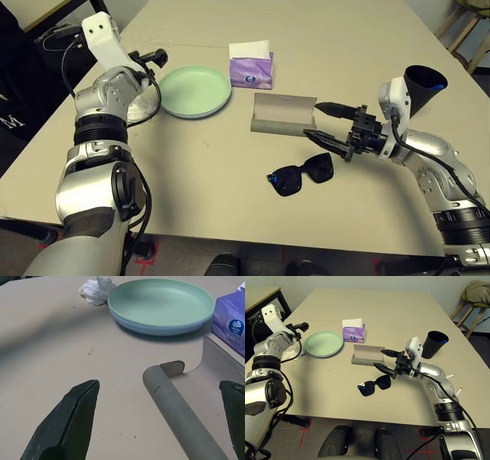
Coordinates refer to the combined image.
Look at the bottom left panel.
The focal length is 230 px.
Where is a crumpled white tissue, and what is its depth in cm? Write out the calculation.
Pixel: (95, 288)
Edge pixels: (86, 301), (108, 277)
Size in pixels = sqrt((108 - 86)^2 + (301 - 277)^2) = 33 px
Real size: about 6.5 cm
Distance = focal length * real size / size in pixels = 230 * 6.5 / 33 = 45.3 cm
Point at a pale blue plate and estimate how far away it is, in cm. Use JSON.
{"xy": [144, 327], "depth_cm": 34.0}
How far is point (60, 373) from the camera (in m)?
0.296
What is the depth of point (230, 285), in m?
0.535
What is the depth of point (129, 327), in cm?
35.9
